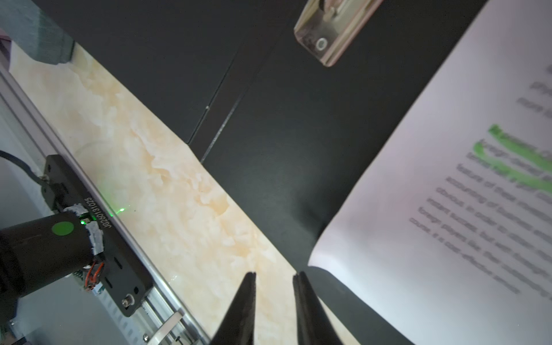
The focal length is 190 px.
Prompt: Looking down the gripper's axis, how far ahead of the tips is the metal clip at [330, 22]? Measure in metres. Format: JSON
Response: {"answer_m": 0.06}

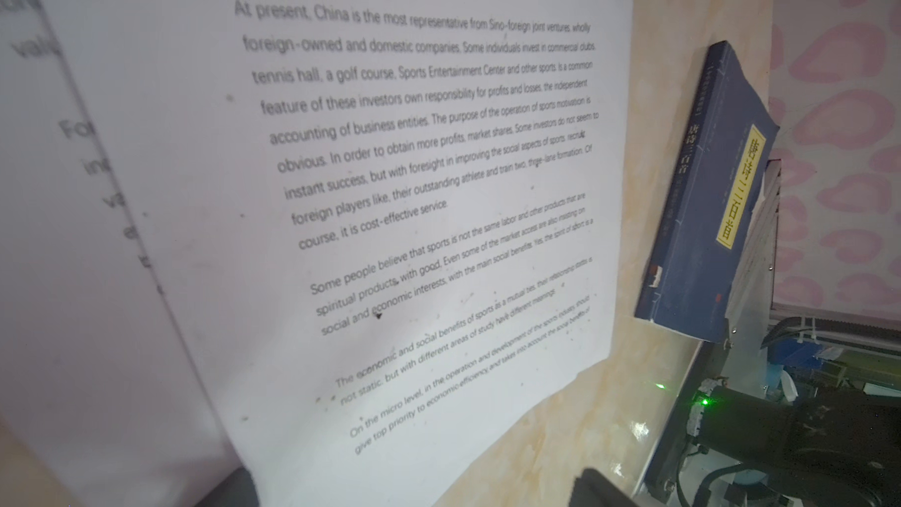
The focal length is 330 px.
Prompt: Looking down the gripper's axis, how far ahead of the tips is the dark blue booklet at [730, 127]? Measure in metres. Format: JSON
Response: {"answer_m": 0.21}

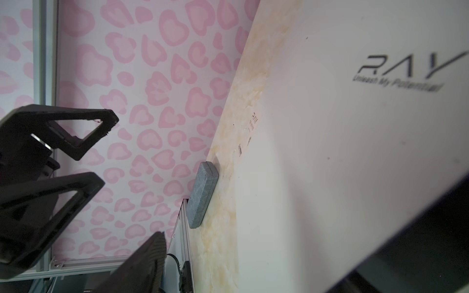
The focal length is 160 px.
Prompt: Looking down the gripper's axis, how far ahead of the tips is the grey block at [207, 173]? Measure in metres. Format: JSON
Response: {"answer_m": 0.25}

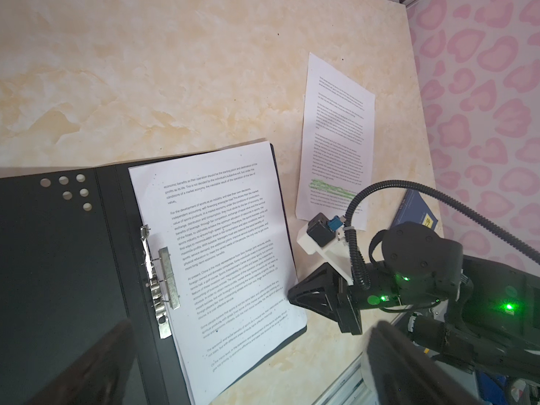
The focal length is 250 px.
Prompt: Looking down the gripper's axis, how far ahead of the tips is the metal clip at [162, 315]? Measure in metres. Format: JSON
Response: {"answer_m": 0.15}

